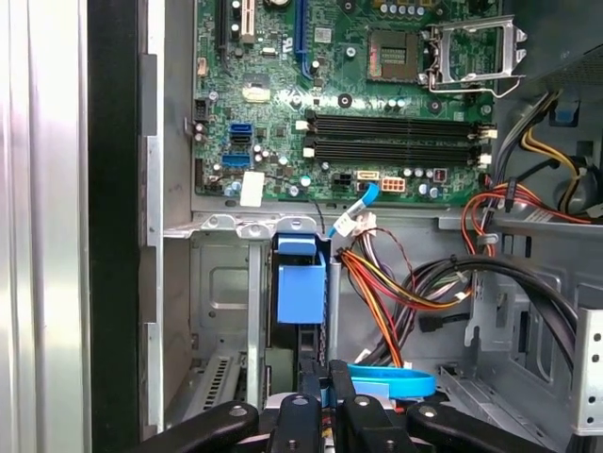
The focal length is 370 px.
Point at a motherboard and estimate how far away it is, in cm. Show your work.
Pixel: (313, 96)
Edge pixels: (195, 95), (491, 103)
Apparent span = sqrt((491 - 195)**2 + (103 - 95)**2) = 296 px
Real span ~ 24.6 cm
Depth = focal length * real span / apparent span = 370 * 24.6 / 296 = 30.8 cm
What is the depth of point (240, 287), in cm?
32.5
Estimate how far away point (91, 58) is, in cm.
14.2
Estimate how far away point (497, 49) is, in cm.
30.3
